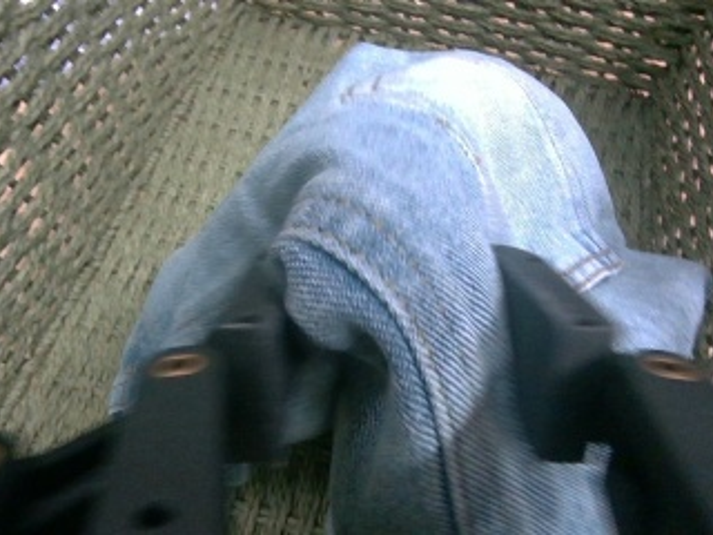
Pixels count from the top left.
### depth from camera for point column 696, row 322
16.0 cm

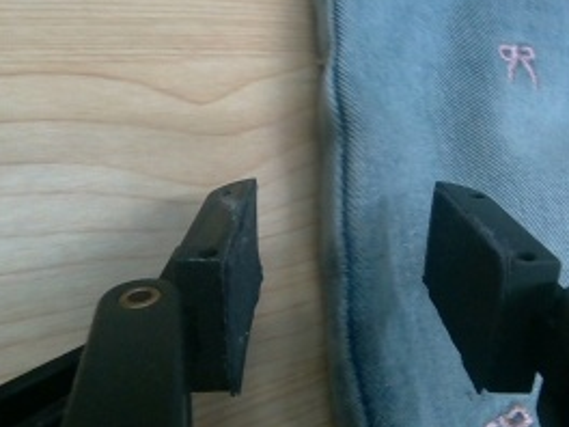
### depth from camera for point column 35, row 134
11.6 cm

